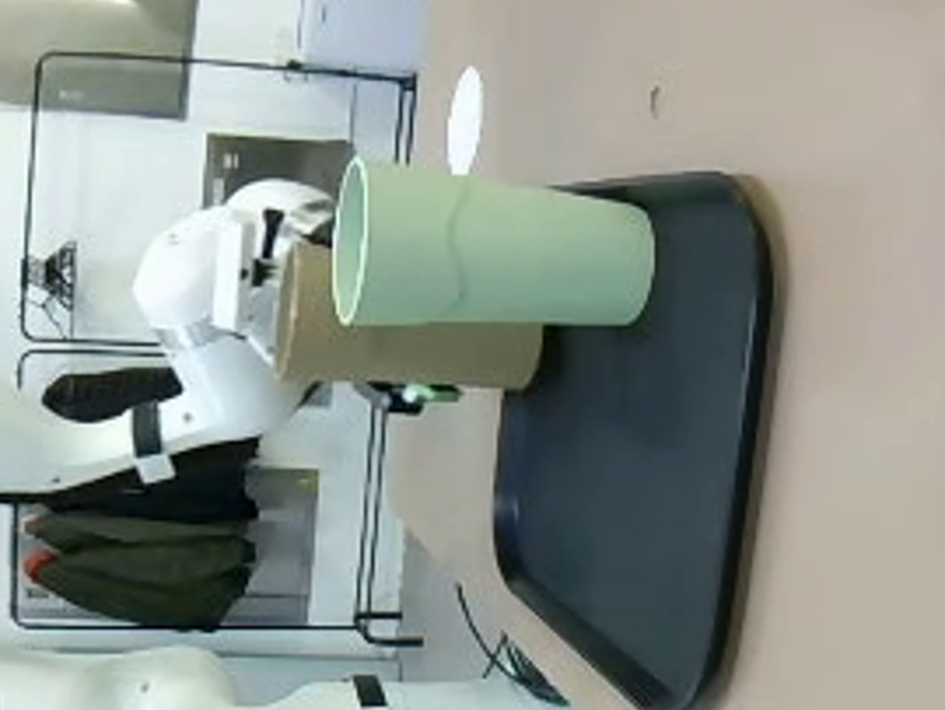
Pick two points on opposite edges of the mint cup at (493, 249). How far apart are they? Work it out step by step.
Physical size ≈ 7.0 cm
Opposite edges: (493, 183), (493, 320)
Apparent size = 320 − 183 = 137 px
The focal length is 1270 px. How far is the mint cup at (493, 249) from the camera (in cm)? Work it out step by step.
Depth = focal length × physical size / apparent size = 1270 × 7.0 / 137 = 64.9 cm
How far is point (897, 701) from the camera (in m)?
0.431
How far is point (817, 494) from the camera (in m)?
0.491
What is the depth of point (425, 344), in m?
0.745
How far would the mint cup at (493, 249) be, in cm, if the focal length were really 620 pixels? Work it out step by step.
Depth = focal length × physical size / apparent size = 620 × 7.0 / 137 = 31.7 cm
